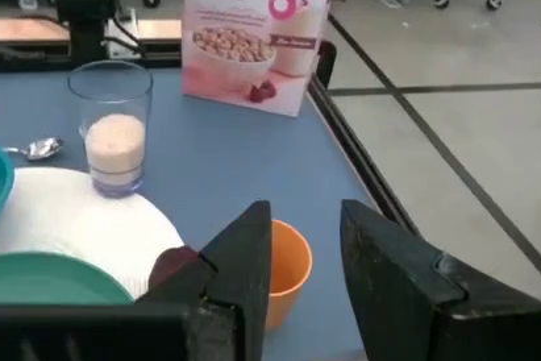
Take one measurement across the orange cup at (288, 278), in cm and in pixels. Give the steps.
Actual size ≈ 7.5 cm
Edges: (286, 316), (293, 227)
Apparent size = sqrt((293 - 286)^2 + (316 - 227)^2) = 89 px
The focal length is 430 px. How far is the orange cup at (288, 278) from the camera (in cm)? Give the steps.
Distance from the camera = focal length * actual size / apparent size = 430 * 7.5 / 89 = 36.2 cm
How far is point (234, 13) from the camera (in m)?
0.58
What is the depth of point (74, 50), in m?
0.67
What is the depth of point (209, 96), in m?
0.67
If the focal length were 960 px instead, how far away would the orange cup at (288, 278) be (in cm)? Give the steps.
Distance from the camera = focal length * actual size / apparent size = 960 * 7.5 / 89 = 80.9 cm
